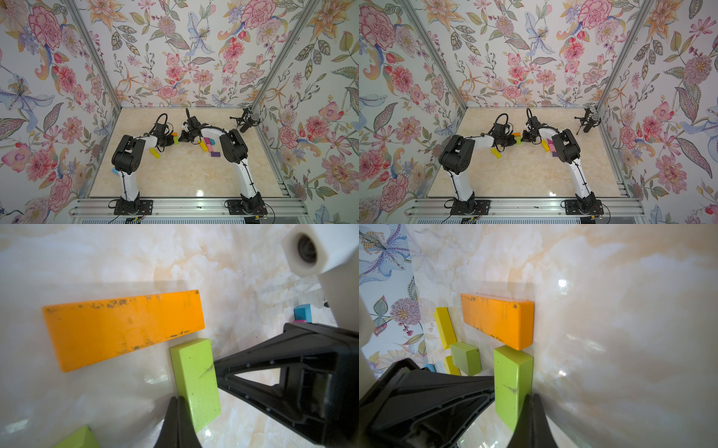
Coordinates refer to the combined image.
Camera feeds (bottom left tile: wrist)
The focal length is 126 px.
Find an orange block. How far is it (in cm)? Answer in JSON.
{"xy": [124, 328], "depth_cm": 6.7}
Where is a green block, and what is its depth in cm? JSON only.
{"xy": [196, 378], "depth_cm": 8.8}
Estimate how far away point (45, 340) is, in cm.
6.2
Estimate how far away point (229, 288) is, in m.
0.134
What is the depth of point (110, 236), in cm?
7.7
